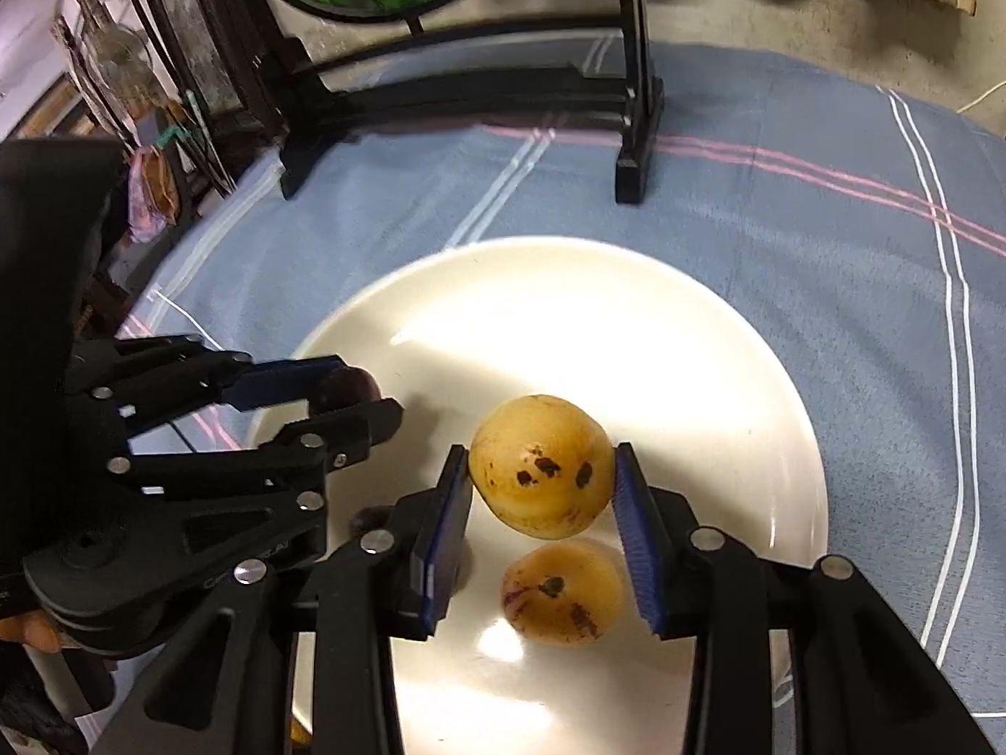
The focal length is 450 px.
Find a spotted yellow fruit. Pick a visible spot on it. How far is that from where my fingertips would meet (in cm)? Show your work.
Where the fingertips would meet: at (547, 466), depth ≈ 12.9 cm
Spotted yellow fruit: at (540, 454), depth ≈ 9.5 cm
Forward = object depth − fingertip depth = 9.5 − 12.9 = -3.4 cm
Right of the fingertips ≈ -0.2 cm
Down from the fingertips ≈ -1.2 cm
Total distance = √(forward² + right² + down²) = √((-3.4)² + (-0.2)² + (-1.2)²) = 3.6 cm
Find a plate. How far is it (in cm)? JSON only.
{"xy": [507, 725], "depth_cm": 12.4}
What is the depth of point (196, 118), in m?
1.202
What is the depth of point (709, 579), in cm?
6.4
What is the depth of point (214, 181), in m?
1.490
